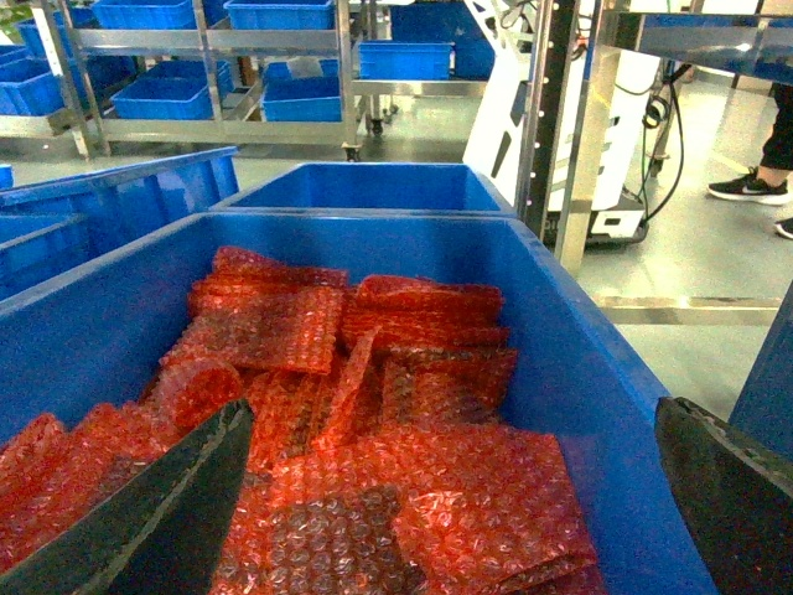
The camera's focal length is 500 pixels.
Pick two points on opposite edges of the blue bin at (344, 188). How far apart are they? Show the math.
Physical size ≈ 35.1 cm
Edges: (257, 187), (497, 190)
Apparent size = √((497 - 257)² + (190 - 187)²) = 240 px
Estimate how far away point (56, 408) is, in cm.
31.4
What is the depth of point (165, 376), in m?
0.391
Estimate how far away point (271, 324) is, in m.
0.437
